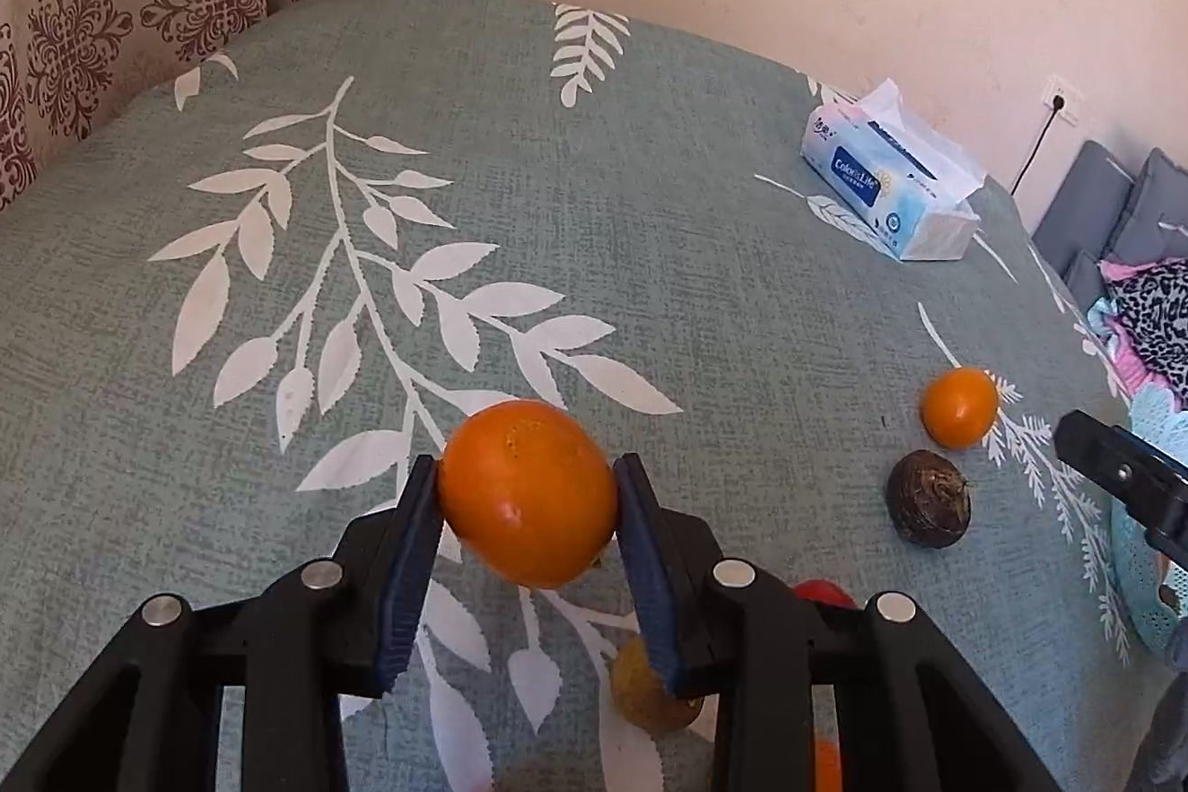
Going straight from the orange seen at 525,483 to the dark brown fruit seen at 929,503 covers six inches.
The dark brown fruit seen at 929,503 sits six inches from the camera.
